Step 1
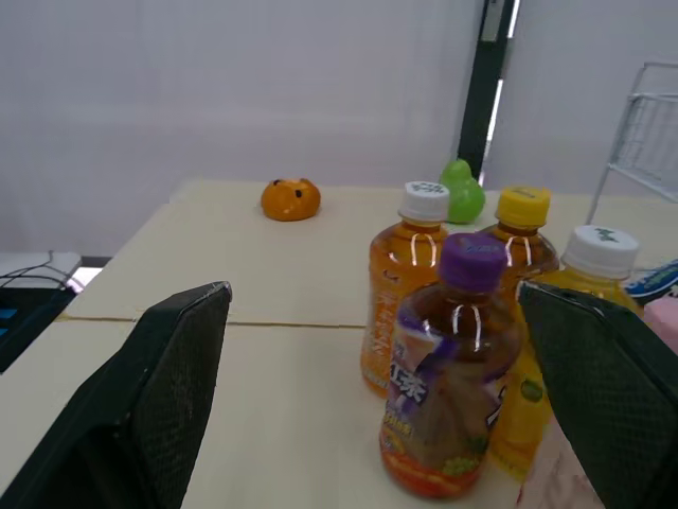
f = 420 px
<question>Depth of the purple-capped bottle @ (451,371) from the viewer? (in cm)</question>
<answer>About 18.8 cm from the camera.</answer>
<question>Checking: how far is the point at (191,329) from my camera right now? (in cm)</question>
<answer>The point at (191,329) sits about 7.6 cm away.</answer>
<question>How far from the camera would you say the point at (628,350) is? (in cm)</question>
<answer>Close to 6.6 cm.</answer>
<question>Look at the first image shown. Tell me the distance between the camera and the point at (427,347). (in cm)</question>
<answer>The depth is 18.9 cm.</answer>
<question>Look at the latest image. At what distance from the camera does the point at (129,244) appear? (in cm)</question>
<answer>The camera is 50.1 cm from the point at (129,244).</answer>
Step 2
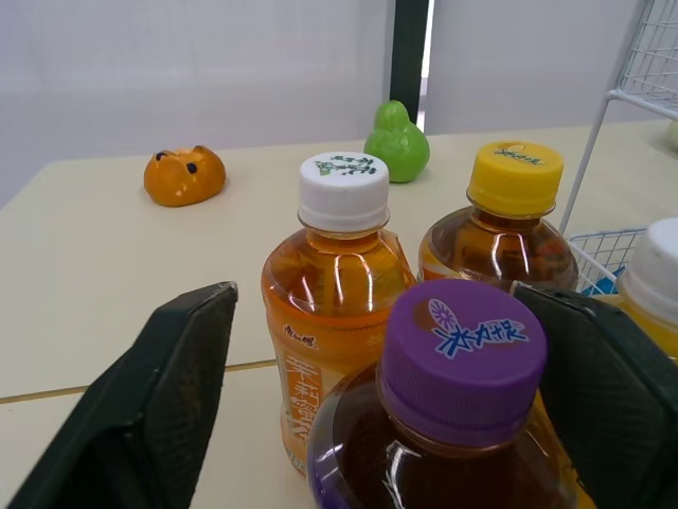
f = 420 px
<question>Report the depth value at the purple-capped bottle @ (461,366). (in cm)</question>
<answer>Estimated at 6.5 cm.</answer>
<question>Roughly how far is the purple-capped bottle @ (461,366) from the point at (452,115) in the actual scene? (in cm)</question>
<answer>It's about 79.8 cm.</answer>
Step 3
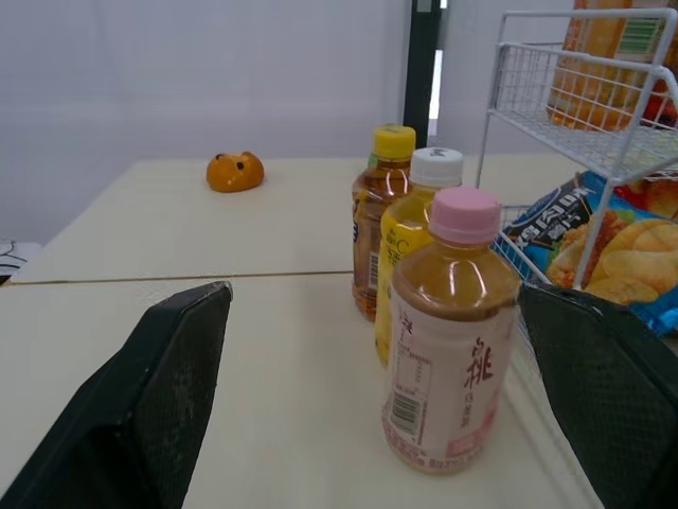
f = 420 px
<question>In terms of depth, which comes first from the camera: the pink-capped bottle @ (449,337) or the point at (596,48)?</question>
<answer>Should be the pink-capped bottle @ (449,337).</answer>
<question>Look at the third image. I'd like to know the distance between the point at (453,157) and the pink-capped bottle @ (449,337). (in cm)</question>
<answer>I get 10.4 cm.</answer>
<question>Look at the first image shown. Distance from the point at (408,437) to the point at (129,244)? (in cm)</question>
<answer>Roughly 41.9 cm in a straight line.</answer>
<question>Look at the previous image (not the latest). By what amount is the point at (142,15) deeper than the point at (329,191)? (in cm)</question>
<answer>About 45.7 cm further away.</answer>
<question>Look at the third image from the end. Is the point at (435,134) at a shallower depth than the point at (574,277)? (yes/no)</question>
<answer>no</answer>
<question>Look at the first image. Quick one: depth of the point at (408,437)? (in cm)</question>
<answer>Around 21.9 cm.</answer>
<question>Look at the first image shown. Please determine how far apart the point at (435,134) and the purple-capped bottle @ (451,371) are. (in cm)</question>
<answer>Somewhere around 72.0 cm.</answer>
